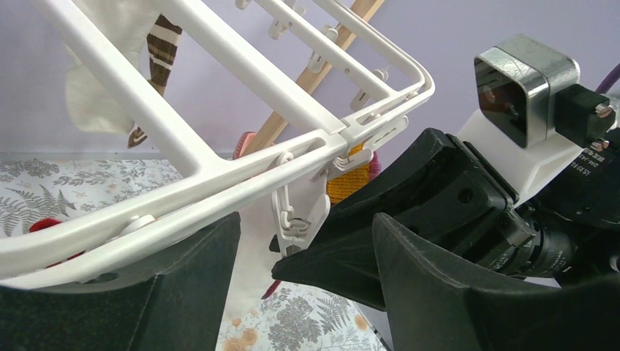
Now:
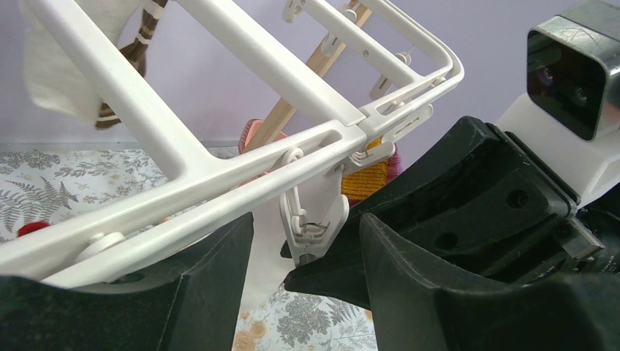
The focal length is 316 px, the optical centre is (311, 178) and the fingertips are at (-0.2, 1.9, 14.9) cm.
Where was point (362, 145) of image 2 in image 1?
[343, 151]
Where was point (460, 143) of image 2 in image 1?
[423, 151]
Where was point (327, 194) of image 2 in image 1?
[312, 196]
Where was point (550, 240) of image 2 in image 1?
[495, 231]
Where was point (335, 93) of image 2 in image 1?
[319, 106]
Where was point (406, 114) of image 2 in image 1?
[382, 124]
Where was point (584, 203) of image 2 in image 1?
[522, 200]
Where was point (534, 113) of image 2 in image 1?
[486, 126]
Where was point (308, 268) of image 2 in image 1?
[293, 257]
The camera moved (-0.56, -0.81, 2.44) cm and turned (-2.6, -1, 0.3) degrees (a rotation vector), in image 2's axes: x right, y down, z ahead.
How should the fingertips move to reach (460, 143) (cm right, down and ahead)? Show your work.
Same point in image 1: (423, 151)
Lens distortion: small
Corrected for the turn = (423, 151) rotated by (2.6, 1, -0.3) degrees = (430, 136)
Disparity in x = 430 - 460 = -30 px
Pixels from centre = 430 - 311 = 119 px
Depth = (focal length * move right - pixels from centre * move ahead) / disparity = (316 * (-0.56) - 119 * 2.44) / (-30) = (-176.96 - 290.36) / (-30) = -467.32 / (-30) = 15.6 cm
Right of the camera = (x - centre x) * depth / focal length = (460 - 311) * 15.6 / 316 = 7.4 cm
Down from the camera = (y - centre y) * depth / focal length = (143 - 178) * 15.6 / 316 = -1.7 cm
Offset = (right, down, depth) - fingertips = (7.4, -1.7, 15.6) - (-0.2, 1.9, 14.9) = (7.6, -3.6, 0.7) cm
Is that point where the fingertips would close? no
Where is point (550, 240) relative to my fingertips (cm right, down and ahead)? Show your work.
Same point in image 1: (495, 231)
Lens distortion: small
Corrected for the turn = (495, 231) rotated by (2.6, 1, -0.3) degrees = (501, 216)
Disparity in x = 501 - 550 = -49 px
Pixels from centre = 501 - 311 = 190 px
Depth = (focal length * move right - pixels from centre * move ahead) / disparity = (316 * (-0.56) - 190 * 2.44) / (-49) = (-176.96 - 463.6) / (-49) = -640.56 / (-49) = 13.1 cm
Right of the camera: about 10.1 cm
Down from the camera: about 2.6 cm
Offset = (right, down, depth) - fingertips = (10.1, 2.6, 13.1) - (-0.2, 1.9, 14.9) = (10.3, 0.7, -1.8) cm
Is that point where the fingertips would close? no
